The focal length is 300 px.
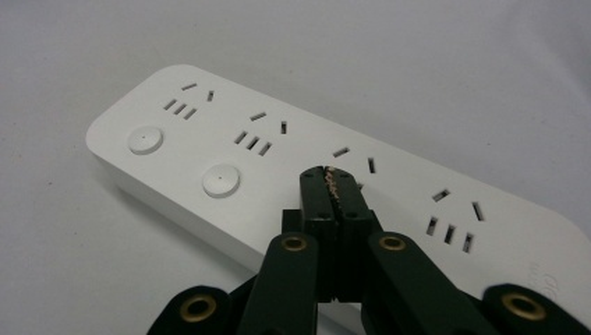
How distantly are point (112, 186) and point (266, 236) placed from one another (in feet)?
0.321

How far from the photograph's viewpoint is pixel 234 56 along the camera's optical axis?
0.695 feet

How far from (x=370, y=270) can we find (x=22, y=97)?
23.8 centimetres

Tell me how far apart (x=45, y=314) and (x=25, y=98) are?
144mm

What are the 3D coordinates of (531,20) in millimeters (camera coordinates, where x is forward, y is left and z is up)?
(231, -183, 114)

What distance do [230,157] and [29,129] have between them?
141 mm

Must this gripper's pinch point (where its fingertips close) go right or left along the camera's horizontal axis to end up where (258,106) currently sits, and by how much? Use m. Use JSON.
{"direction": "left", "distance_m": 0.026}

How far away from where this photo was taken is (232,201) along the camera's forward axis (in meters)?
0.115

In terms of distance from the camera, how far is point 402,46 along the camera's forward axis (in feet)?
0.705

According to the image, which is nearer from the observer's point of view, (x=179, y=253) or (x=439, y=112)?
(x=179, y=253)

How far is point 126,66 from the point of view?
20.8cm

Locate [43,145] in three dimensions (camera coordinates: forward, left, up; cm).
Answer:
(17.0, 14.2, 1.3)

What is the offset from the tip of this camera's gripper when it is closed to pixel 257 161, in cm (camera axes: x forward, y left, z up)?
(1.2, 2.4, 1.1)

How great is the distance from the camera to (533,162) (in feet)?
0.521

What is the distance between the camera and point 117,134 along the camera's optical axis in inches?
5.37

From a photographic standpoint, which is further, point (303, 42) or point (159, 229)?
point (303, 42)

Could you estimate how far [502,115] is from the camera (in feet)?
0.583

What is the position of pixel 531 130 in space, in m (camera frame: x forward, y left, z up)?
(0.171, -0.135, 0.021)

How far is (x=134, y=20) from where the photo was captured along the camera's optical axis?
240mm

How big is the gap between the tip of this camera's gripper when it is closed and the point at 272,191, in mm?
18

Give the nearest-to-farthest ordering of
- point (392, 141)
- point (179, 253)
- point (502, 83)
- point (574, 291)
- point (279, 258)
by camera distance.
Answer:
1. point (279, 258)
2. point (574, 291)
3. point (179, 253)
4. point (392, 141)
5. point (502, 83)

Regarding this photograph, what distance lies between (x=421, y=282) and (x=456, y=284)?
1.98 inches

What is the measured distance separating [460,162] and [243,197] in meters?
0.117

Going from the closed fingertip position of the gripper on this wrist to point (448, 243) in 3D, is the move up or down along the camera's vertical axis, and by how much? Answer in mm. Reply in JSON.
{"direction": "down", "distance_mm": 18}

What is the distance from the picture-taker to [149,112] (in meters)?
0.143

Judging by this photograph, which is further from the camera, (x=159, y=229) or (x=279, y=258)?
(x=159, y=229)

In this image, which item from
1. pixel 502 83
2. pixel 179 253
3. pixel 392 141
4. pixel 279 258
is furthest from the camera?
pixel 502 83
